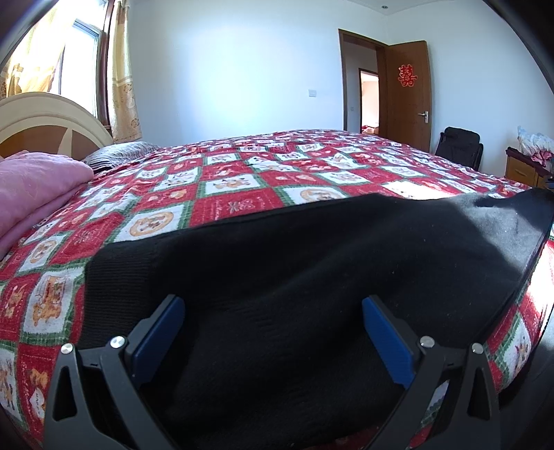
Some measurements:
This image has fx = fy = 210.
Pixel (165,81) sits 5.5 feet from the camera.
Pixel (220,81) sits 6.1 feet from the camera.
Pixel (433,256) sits 0.4 feet from the camera.
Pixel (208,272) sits 0.4 feet from the camera.
